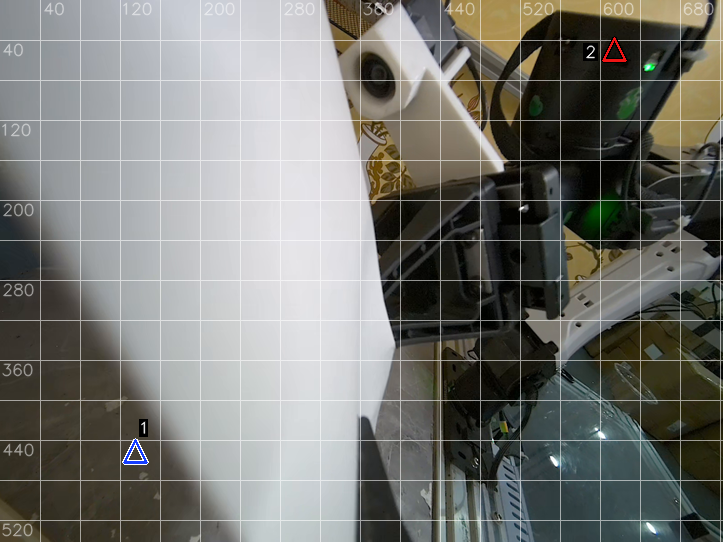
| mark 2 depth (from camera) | 137 mm. |
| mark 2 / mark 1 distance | 364 mm. |
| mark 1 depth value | 220 mm. |
